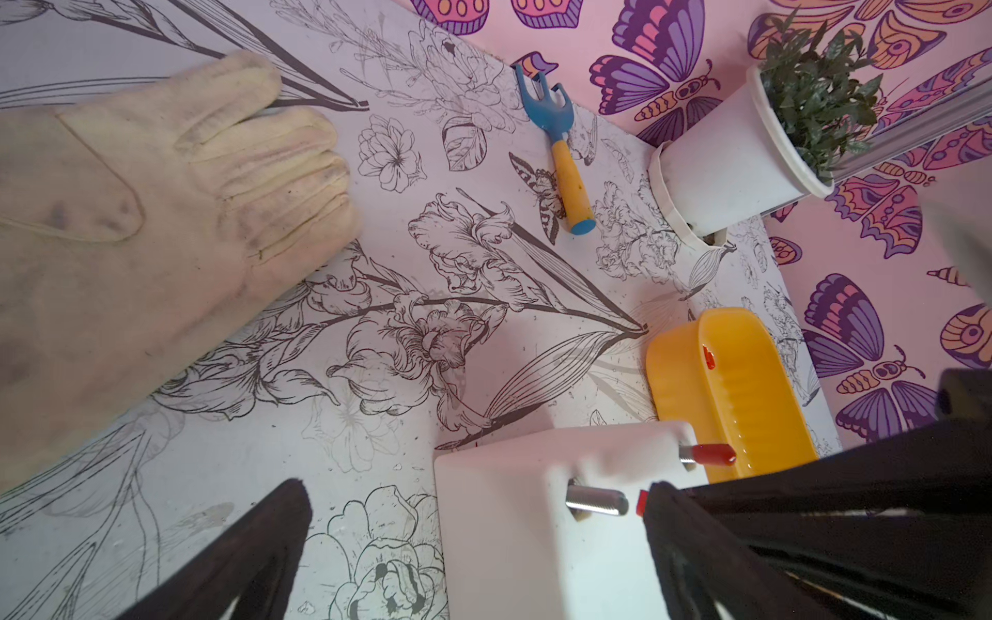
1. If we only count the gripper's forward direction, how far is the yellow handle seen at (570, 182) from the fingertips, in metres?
0.312 metres
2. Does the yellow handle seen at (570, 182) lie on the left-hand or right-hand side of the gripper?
right
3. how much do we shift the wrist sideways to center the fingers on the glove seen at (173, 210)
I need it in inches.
6.3 inches to the left
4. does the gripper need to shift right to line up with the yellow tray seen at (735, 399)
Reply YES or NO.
YES
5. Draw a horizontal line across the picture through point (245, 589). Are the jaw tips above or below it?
above
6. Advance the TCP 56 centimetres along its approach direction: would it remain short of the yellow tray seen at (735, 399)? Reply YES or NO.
NO
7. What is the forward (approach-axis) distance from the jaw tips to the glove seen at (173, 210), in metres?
0.123 metres
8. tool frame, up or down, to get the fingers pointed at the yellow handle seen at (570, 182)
up
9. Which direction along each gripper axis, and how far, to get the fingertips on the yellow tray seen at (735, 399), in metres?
0.302 metres to the right, 0.189 metres down and 0.255 metres forward
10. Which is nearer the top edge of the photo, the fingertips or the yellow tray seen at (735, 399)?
the yellow tray seen at (735, 399)
